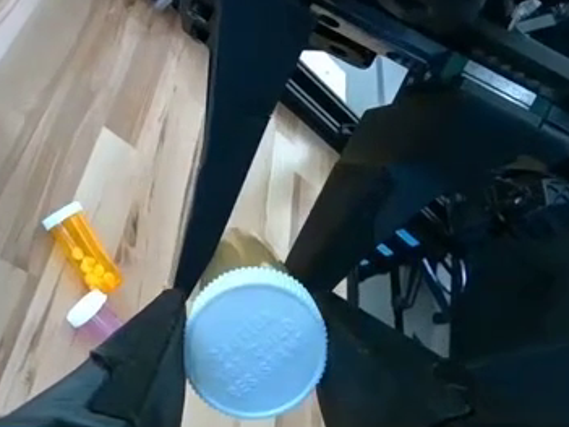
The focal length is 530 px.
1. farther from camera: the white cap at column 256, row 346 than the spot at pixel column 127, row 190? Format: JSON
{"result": false}
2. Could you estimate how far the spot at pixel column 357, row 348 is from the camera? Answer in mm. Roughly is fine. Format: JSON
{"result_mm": 81}
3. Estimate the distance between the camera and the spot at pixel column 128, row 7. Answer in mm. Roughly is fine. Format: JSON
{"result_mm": 488}
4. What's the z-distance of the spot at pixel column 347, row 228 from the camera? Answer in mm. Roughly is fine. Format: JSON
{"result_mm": 153}
